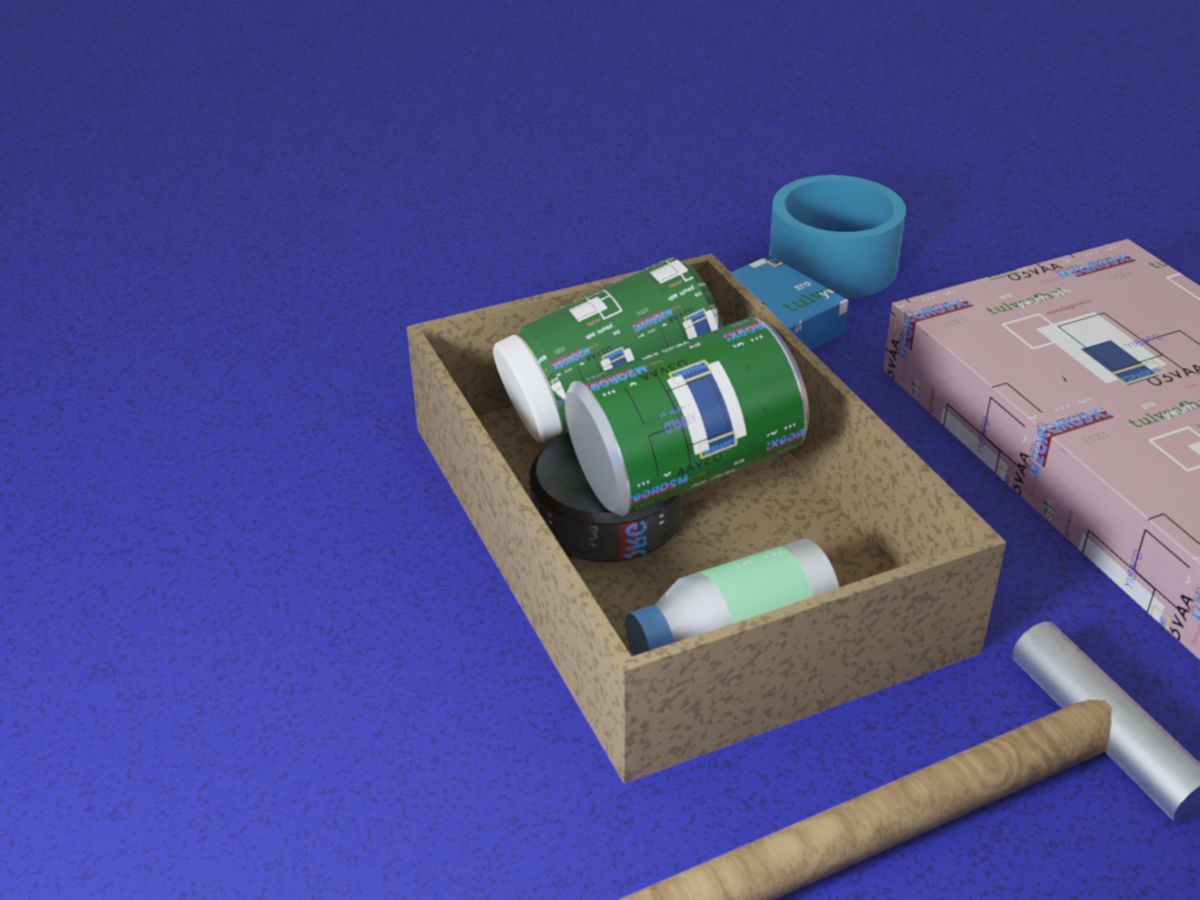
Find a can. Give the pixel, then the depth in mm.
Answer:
[687,415], 713 mm

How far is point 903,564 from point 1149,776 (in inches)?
6.74

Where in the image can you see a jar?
(600, 338)

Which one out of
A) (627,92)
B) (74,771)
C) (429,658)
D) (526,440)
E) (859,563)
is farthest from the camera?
(627,92)

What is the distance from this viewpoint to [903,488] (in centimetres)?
74.2

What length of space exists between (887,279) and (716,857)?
1.688 feet

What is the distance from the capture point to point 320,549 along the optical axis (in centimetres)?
79.1

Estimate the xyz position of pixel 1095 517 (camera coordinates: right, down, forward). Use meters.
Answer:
(0.265, 0.036, 0.765)

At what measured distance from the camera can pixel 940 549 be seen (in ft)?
2.374

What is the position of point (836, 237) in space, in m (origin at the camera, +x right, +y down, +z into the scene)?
(0.160, -0.144, 0.965)

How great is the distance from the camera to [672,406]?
71.2 centimetres

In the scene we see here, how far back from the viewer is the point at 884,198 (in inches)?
39.95

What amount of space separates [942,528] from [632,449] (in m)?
0.161

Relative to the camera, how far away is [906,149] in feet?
3.860

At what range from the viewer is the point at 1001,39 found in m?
1.360

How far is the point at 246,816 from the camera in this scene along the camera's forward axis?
0.648 meters

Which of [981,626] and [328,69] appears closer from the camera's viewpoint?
[981,626]

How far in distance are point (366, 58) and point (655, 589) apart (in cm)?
76.5

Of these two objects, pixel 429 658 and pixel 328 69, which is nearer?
pixel 429 658
